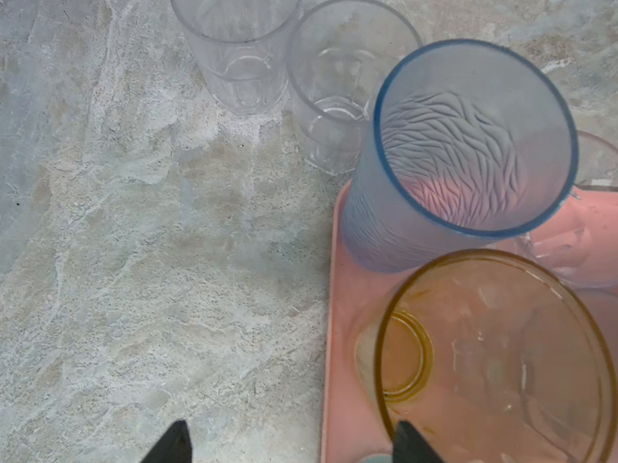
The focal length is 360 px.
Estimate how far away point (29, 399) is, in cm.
24.5
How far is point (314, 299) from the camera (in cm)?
26.7
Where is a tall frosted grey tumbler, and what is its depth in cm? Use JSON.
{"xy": [482, 142], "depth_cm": 18.4}
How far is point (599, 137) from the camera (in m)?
0.306
